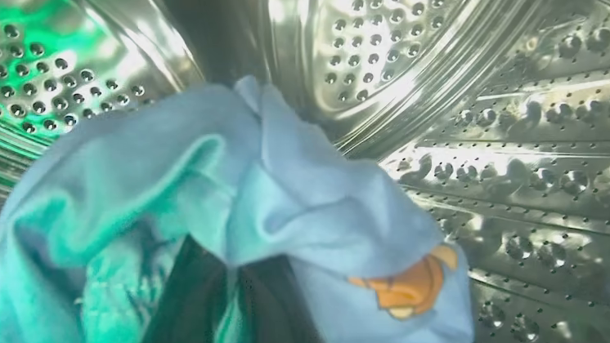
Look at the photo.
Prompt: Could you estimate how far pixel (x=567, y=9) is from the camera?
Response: 25.5 cm.

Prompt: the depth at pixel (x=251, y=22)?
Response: 26.6 cm.

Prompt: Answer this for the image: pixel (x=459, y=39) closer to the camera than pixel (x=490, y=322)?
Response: No.

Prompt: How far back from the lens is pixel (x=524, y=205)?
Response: 25.6 cm.

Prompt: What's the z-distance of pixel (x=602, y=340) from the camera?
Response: 20.4 cm.

